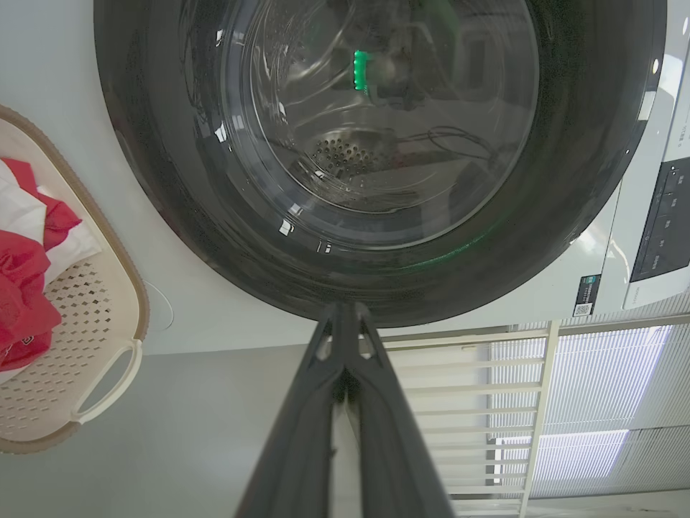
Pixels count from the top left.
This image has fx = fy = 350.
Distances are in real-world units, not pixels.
what is distance between pixel [308, 301] and pixel [95, 383]
27.7 cm
What distance is pixel [95, 383] from the camera at?
41.8 cm
Pixel [308, 301] — depth?
43.4 cm
I want to know how far pixel [443, 216] is from the camera.
40.1 cm
How far from pixel [254, 331] is pixel [456, 229]?
29.5 cm
Report the depth value at pixel [110, 297].
44.5 cm
